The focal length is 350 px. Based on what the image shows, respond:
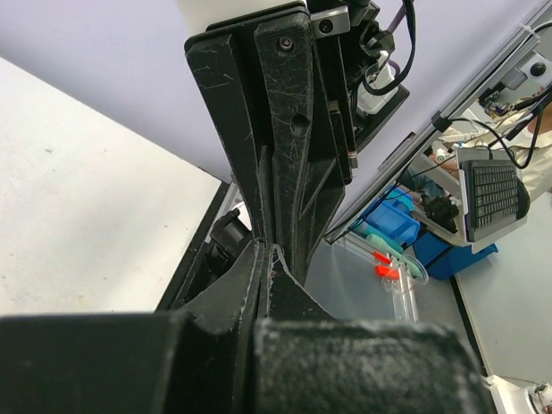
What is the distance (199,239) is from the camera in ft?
2.31

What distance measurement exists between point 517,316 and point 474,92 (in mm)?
2255

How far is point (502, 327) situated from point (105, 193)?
2.65 m

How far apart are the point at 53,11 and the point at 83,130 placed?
0.26 metres

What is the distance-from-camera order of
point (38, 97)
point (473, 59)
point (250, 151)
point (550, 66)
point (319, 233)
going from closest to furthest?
point (250, 151), point (319, 233), point (550, 66), point (473, 59), point (38, 97)

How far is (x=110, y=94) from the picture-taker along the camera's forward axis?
2.698 ft

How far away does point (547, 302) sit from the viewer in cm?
217.2

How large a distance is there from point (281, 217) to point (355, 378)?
127 millimetres

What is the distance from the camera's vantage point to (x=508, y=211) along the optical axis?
0.76 m

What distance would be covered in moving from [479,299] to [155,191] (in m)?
2.70

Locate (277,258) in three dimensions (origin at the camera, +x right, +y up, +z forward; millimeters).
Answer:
(0, -18, 120)

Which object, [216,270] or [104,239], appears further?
[216,270]

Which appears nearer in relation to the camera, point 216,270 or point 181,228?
point 216,270

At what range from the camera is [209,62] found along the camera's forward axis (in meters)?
0.15

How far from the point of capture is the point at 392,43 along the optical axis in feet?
0.97

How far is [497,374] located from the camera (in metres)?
2.23

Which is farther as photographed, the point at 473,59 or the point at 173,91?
the point at 173,91

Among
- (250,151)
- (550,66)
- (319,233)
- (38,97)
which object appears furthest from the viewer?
(38,97)

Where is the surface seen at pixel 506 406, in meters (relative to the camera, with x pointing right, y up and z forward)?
(0.523, -0.454, 0.785)

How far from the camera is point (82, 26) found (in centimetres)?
74.0

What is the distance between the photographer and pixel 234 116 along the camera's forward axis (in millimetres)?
160

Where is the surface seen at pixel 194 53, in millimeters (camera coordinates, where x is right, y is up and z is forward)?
(-36, 67, 153)

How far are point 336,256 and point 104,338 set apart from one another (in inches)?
35.55
